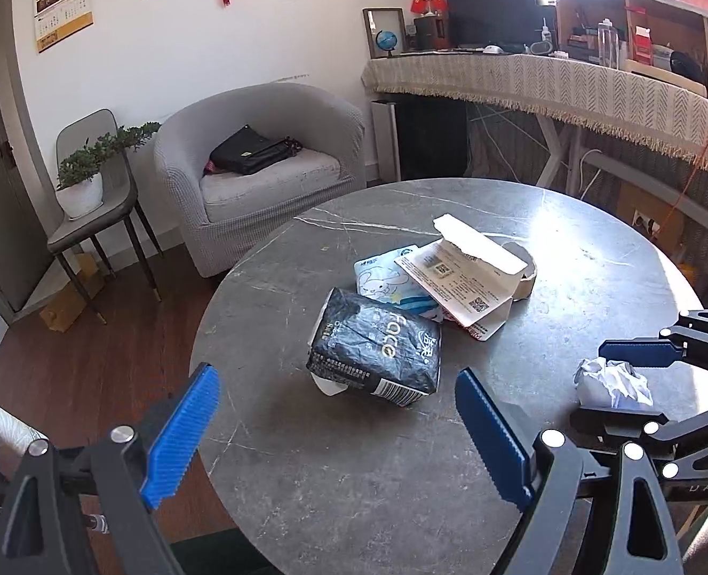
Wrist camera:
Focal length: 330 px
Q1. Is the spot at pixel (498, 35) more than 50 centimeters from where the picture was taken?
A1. yes

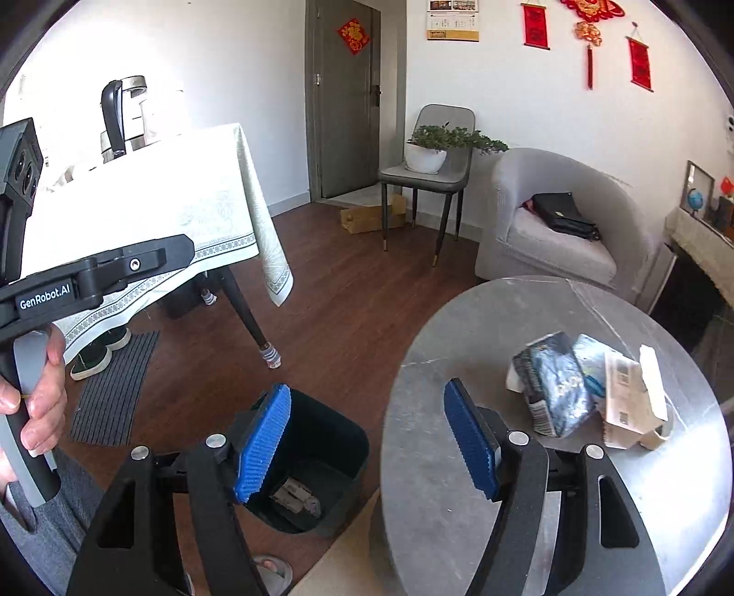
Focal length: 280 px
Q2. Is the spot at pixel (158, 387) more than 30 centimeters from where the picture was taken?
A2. yes

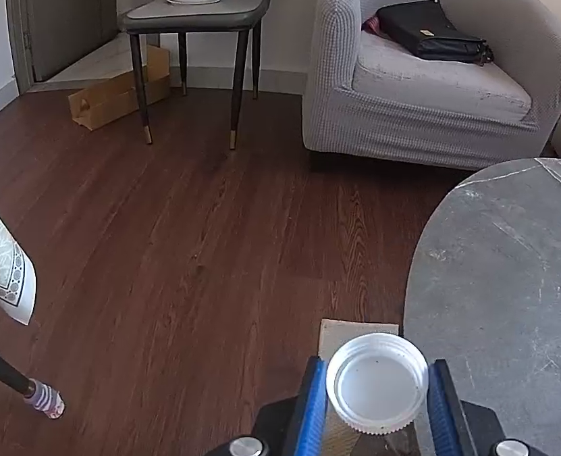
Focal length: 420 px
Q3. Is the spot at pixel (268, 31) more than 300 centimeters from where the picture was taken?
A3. no

